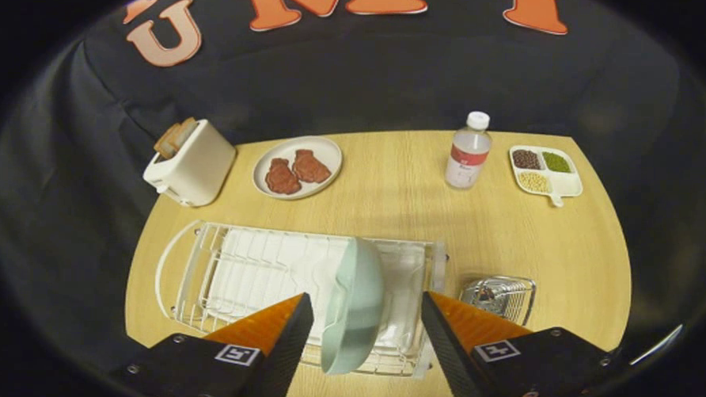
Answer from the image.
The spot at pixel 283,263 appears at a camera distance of 42 cm.
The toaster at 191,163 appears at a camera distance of 46 cm.
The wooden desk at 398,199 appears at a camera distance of 46 cm.
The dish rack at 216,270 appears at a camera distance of 44 cm.
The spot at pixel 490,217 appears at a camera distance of 40 cm.
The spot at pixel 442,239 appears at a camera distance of 40 cm.
